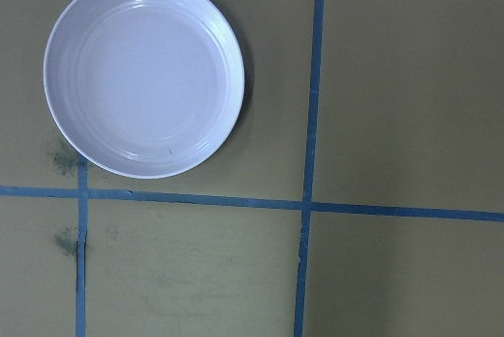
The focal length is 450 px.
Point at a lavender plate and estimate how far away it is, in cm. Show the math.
Location: (143, 76)
Edges: (44, 81), (244, 81)
Size in the image = 244 − 44 = 200 px
Physical size ≈ 19.8 cm
Distance = focal length × physical size ÷ size in the image = 450 × 19.8 ÷ 200 = 44.5 cm
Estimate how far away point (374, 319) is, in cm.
50.6
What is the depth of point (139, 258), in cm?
49.0
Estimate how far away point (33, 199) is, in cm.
48.0
